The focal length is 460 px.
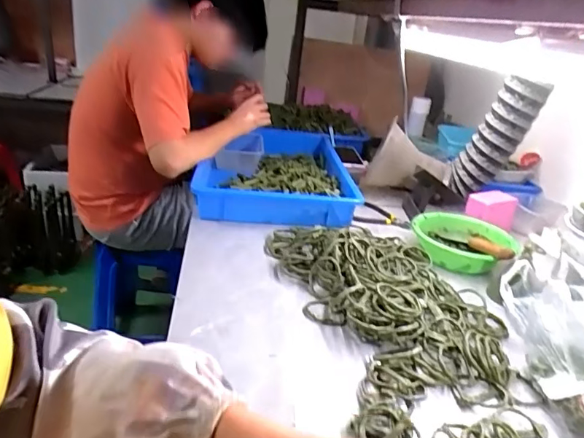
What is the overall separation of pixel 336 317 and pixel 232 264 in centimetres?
24.1

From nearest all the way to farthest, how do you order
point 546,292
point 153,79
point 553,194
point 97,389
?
1. point 97,389
2. point 546,292
3. point 153,79
4. point 553,194

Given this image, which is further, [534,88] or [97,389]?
[534,88]

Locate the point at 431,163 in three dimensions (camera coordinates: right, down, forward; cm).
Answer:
(36.5, -14.5, 120.9)

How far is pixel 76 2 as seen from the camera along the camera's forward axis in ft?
7.888

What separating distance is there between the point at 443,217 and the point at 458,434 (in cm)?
58.9

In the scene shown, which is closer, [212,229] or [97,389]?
[97,389]

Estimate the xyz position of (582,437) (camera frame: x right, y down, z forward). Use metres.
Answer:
(0.351, 0.265, 0.559)

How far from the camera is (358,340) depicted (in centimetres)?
69.0

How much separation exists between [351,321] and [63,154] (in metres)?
2.279

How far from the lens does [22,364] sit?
11.87 inches

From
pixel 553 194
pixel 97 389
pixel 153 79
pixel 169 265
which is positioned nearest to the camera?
pixel 97 389

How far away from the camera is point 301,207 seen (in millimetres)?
1012

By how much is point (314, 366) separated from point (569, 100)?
0.856m

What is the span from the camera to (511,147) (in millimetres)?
1096

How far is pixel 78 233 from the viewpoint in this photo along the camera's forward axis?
7.832 ft

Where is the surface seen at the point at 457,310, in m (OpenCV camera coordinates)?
(0.252, 0.139, 0.703)

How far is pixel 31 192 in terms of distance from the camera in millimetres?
2102

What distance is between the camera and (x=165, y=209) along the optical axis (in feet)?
4.218

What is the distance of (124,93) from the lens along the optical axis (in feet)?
3.780

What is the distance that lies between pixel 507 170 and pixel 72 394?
122.6cm

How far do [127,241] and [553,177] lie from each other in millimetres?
1179

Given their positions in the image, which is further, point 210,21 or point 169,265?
point 169,265
